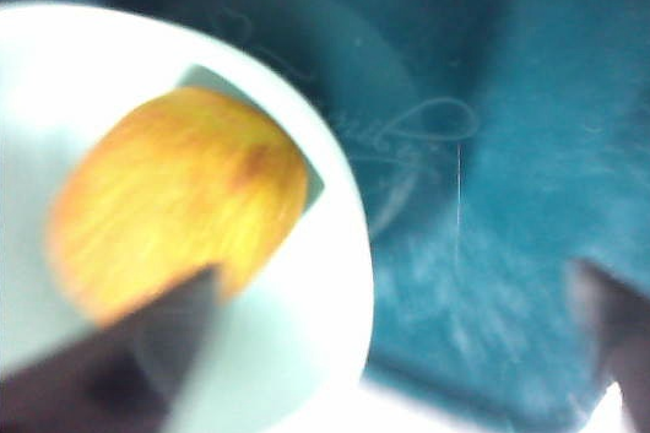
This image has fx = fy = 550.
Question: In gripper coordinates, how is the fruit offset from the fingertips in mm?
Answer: Left by 46 mm / up by 20 mm / forward by 6 mm.

